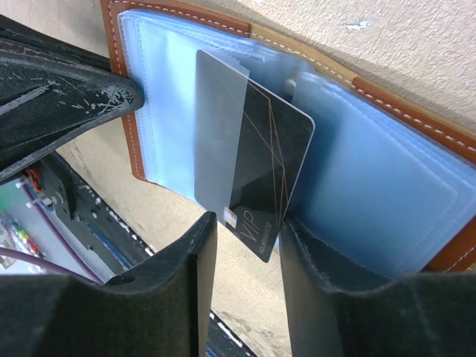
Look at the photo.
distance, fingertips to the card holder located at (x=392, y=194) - 2.6 inches
